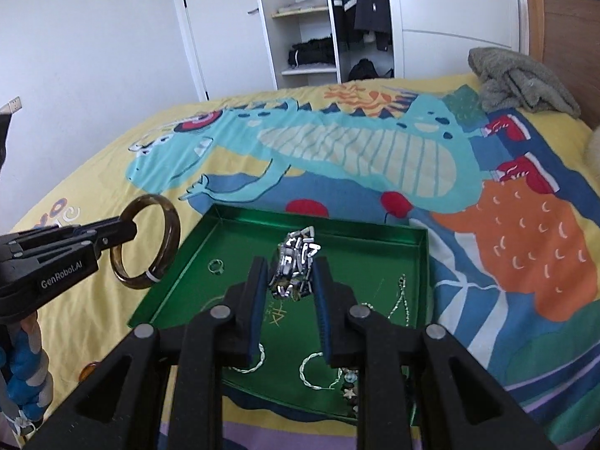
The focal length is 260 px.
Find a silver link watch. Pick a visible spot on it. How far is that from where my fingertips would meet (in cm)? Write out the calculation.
Where the fingertips would meet: at (292, 266), depth ≈ 12.9 cm
Silver link watch: at (294, 265), depth ≈ 12.2 cm
Forward = object depth - fingertip depth = 12.2 - 12.9 = -0.7 cm
Right of the fingertips ≈ 0.1 cm
Down from the fingertips ≈ -0.2 cm
Straight-line distance = √(forward² + right² + down²) = √((-0.7)² + 0.1² + (-0.2)²) = 0.7 cm
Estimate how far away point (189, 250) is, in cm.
32.7
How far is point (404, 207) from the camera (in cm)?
31.9
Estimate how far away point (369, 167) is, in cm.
41.9
